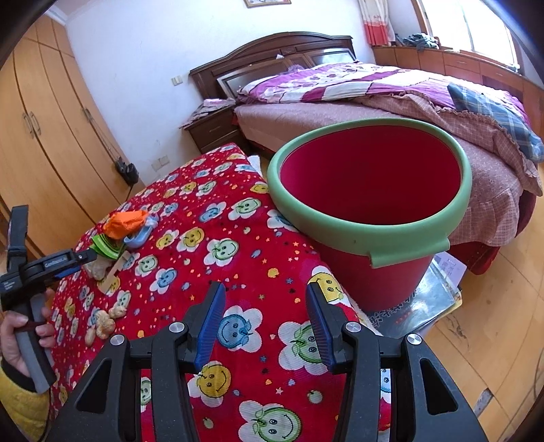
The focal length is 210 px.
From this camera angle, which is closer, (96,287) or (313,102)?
(96,287)

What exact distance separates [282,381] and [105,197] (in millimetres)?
1306

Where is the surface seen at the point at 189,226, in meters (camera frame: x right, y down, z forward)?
(-0.098, -0.007, 0.255)

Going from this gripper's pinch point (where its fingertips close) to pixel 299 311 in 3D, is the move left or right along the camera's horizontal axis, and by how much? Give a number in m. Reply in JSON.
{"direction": "right", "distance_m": 0.020}

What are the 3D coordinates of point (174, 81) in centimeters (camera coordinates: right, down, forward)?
(-84.7, -138.5, 142.1)

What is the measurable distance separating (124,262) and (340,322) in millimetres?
303

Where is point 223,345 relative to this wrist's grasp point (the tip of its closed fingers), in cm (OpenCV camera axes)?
(-3.2, 4.3, 0.3)

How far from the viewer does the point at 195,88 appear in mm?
1546

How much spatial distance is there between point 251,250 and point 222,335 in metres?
0.080

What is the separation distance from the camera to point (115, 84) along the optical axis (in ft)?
3.817

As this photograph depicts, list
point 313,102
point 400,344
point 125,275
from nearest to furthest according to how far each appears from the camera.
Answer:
1. point 400,344
2. point 125,275
3. point 313,102

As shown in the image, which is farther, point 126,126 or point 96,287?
point 126,126

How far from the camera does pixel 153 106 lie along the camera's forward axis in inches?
57.81

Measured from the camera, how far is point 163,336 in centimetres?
6.8

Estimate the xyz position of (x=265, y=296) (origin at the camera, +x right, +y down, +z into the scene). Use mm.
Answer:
(-2, 47, 147)

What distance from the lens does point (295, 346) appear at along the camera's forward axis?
0.115 meters

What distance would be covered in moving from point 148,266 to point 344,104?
3.247 ft

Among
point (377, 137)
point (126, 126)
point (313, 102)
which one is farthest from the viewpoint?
point (126, 126)

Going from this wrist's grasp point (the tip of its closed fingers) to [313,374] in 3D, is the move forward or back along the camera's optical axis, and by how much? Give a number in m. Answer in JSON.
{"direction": "back", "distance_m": 0.031}

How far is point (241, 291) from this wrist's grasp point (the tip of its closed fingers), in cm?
3.8

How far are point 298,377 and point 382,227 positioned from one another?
0.119m

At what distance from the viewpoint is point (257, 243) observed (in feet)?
0.629

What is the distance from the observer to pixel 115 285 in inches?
9.12

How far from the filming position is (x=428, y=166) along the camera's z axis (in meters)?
0.222

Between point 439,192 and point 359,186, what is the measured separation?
15.2 cm

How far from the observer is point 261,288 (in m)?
0.154
